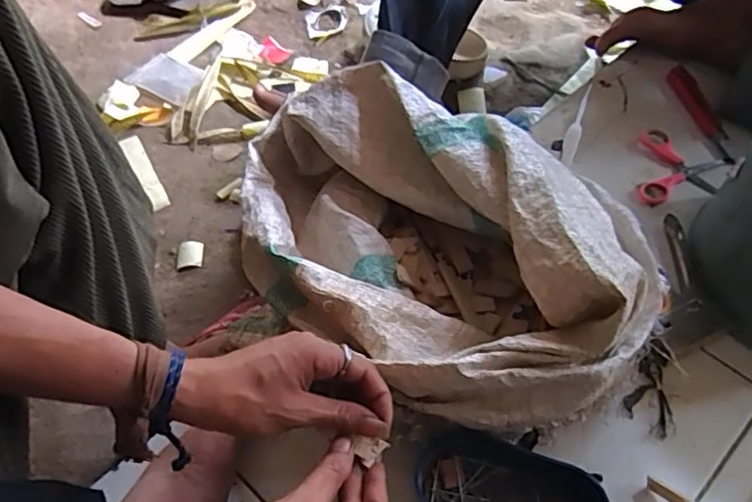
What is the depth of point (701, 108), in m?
0.766
